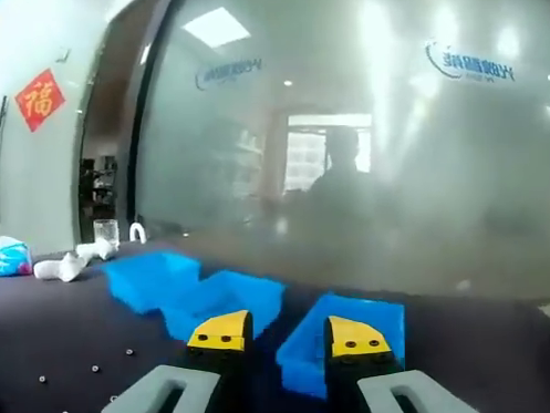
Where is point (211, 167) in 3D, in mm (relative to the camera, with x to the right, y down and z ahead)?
(-171, -104, 613)

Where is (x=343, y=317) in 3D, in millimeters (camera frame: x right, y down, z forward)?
(93, 156, 292)

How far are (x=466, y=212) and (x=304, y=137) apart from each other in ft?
1.249

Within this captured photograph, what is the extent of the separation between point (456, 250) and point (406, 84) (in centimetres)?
36.1

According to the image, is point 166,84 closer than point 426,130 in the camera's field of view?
No

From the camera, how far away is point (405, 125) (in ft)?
1.295

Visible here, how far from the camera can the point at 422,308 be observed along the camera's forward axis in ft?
1.094

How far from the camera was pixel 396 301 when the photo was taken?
14.95 inches

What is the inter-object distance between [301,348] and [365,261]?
0.289 meters

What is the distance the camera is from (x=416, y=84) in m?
0.372

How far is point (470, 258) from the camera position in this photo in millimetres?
353

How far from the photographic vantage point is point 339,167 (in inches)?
18.29

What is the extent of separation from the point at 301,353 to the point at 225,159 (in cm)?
49.3

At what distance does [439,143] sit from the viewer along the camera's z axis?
1.205ft

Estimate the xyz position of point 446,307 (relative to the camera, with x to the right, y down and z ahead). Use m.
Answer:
(0.314, 0.190, 0.319)

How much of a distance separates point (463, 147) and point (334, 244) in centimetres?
34.4

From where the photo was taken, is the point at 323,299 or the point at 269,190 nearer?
the point at 323,299

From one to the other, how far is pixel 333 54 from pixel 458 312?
0.593m

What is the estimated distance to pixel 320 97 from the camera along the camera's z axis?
0.466m

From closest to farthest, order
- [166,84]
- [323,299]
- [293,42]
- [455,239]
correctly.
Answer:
[323,299] → [455,239] → [293,42] → [166,84]

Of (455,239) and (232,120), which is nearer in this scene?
(455,239)

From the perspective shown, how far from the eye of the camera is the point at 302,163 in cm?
49.8

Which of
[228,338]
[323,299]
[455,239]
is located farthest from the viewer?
[455,239]
